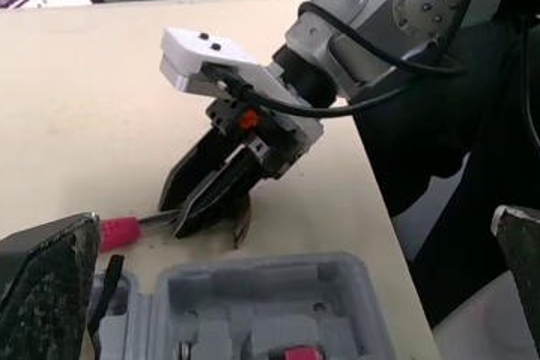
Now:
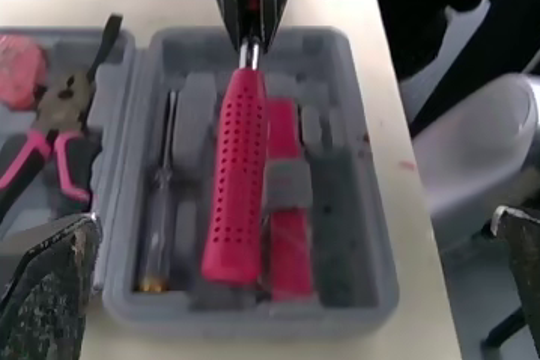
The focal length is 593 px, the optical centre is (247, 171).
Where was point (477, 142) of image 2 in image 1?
[505, 336]
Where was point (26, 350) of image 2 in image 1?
on the gripper
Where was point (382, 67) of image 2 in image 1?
[403, 287]
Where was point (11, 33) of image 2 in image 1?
hidden
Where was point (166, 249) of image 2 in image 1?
out of view
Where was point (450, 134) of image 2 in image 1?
[473, 326]
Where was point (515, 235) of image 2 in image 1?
on the gripper
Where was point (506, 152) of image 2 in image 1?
hidden
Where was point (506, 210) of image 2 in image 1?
on the gripper
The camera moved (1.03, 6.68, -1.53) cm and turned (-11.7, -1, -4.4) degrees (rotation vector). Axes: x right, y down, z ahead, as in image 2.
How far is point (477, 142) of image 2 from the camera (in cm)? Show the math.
Match in image 1: (505, 336)
Lens distortion: small
With the camera's turn undone = (505, 336) rotated by (11.7, 1, 4.4) degrees = (499, 231)
Disparity in y = 231 − 142 = 89 px
Pixels from centre = 231 − 171 = 60 px
Depth = (focal length × move down − pixels from centre × move ahead) ÷ disparity = (593 × 6.68 − 60 × (-1.53)) ÷ 89 = (3961.24 − (-91.8)) ÷ 89 = 4053.04 ÷ 89 = 45.5 cm
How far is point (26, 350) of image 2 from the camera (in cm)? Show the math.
Match in image 1: it moves with the camera, so can't triangulate
Estimated depth ≈ 7.0 cm
